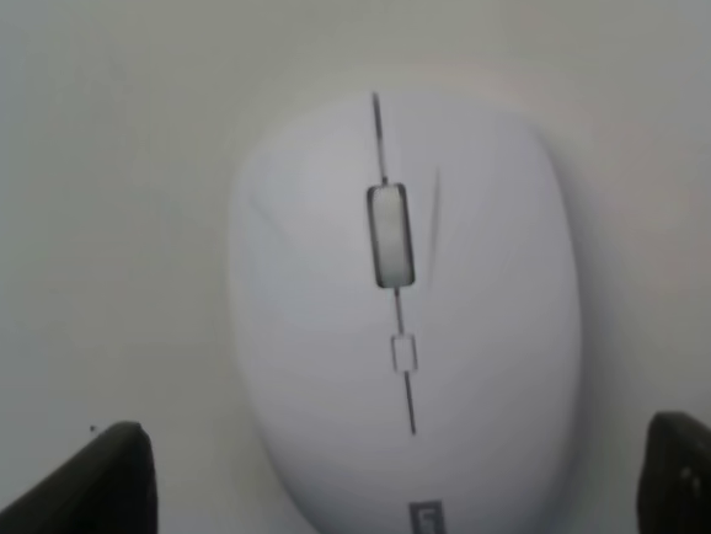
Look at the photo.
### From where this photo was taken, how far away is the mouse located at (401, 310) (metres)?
roughly 0.117m

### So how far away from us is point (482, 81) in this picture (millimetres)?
roughly 125mm

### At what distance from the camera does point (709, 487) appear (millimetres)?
roughly 100mm

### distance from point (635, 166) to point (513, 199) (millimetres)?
roughly 27mm

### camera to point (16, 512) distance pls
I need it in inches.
roughly 3.6in

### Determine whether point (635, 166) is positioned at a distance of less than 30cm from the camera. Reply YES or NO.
YES

